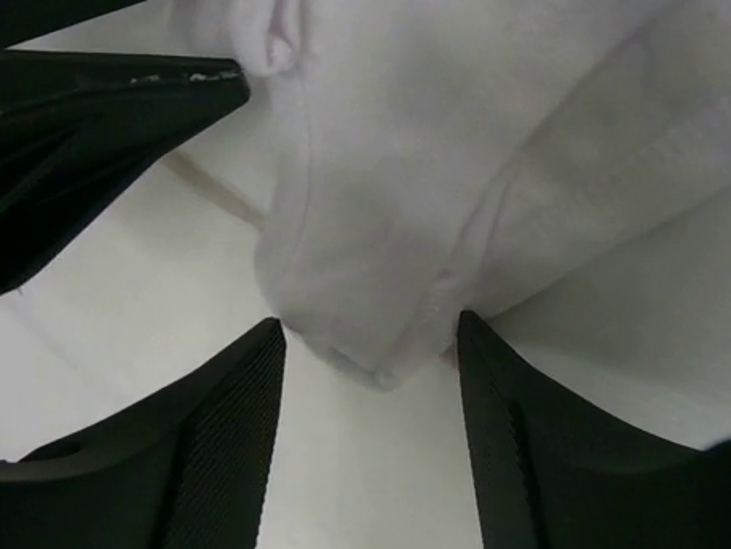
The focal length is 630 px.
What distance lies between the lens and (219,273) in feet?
0.68

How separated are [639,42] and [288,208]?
9.9cm

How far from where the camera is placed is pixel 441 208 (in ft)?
0.46

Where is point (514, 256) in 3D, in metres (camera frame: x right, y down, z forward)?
(0.033, -0.004, 0.136)

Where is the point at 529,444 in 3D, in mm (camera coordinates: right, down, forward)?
(20, 21, 77)

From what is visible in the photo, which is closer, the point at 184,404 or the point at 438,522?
the point at 184,404

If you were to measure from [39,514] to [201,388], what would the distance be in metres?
0.05

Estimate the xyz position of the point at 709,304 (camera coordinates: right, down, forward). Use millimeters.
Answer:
(64, 5, 113)

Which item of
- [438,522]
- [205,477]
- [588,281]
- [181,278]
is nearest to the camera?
[205,477]

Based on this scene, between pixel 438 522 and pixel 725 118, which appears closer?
pixel 725 118

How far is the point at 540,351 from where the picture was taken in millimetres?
142

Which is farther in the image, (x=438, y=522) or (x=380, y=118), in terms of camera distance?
(x=438, y=522)

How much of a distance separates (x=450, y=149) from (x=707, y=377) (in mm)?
69

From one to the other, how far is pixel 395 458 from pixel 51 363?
0.763 ft

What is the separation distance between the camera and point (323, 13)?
14.3cm

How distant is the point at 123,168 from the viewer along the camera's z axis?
0.492 feet

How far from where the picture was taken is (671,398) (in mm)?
125

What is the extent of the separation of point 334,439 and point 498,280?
0.285 feet

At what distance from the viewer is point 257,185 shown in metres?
0.18

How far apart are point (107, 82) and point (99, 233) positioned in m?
0.14

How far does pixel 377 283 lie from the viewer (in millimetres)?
159

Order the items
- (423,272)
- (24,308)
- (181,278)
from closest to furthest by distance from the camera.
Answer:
(423,272) < (181,278) < (24,308)

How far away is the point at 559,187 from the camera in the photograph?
0.12 m
